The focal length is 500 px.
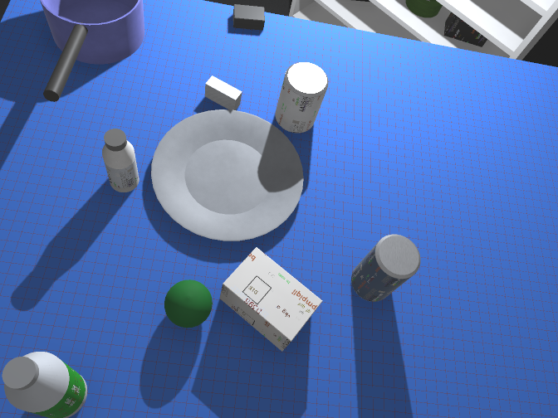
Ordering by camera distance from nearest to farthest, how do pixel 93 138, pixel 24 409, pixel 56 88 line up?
1. pixel 24 409
2. pixel 56 88
3. pixel 93 138

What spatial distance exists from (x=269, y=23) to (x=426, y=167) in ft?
1.412

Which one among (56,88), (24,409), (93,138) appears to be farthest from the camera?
(93,138)

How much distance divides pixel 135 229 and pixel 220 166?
0.176 metres

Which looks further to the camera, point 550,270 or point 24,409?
point 550,270

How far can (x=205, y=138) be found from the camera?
2.812 feet

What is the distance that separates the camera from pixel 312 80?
0.819 meters

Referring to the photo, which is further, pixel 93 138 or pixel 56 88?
pixel 93 138

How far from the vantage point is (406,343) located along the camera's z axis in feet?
2.497

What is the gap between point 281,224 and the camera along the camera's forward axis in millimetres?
816

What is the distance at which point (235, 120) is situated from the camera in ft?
2.867

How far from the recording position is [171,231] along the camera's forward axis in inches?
30.64

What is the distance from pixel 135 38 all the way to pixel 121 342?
539 mm

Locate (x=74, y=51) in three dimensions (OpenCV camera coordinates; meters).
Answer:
(-0.319, -0.246, 0.774)

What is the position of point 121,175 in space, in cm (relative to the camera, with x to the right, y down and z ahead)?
(-23.7, -5.1, 74.7)

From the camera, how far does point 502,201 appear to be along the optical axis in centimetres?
91.1

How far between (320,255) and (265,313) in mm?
170

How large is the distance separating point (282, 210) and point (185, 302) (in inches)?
9.05

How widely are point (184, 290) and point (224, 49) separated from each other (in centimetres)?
51.0

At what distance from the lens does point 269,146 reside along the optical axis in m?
0.867

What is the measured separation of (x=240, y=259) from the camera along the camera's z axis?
777 mm

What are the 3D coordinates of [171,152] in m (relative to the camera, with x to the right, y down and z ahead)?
(-0.179, -0.095, 0.826)
